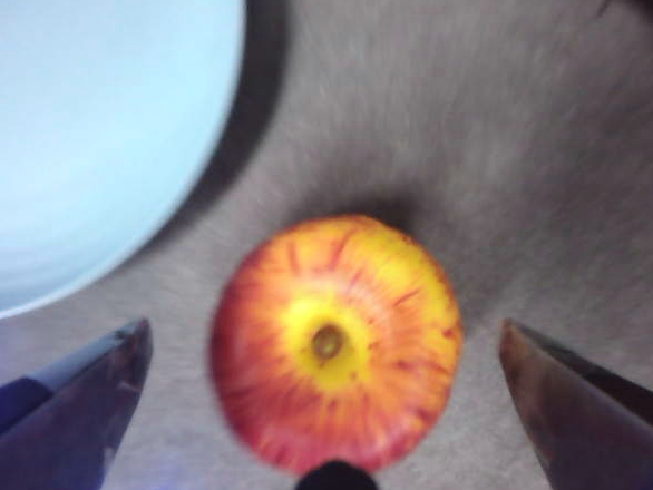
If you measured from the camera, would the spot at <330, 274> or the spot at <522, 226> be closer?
spot at <330, 274>
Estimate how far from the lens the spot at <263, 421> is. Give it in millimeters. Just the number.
123
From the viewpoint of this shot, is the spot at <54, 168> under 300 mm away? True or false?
true
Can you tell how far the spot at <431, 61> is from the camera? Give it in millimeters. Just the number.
181
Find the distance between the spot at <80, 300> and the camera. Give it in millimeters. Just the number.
190
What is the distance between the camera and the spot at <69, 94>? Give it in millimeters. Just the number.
182
